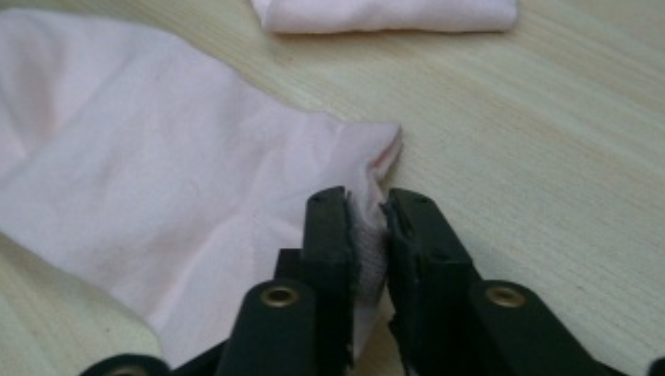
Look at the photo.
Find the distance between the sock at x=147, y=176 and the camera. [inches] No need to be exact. About 5 inches.
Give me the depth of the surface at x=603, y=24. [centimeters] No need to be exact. About 15 centimeters.
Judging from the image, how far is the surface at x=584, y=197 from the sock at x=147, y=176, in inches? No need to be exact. About 5 inches.
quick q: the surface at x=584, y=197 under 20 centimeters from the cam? Yes.
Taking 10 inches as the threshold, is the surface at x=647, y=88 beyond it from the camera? No.
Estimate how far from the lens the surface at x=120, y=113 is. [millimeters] About 133 millimeters.
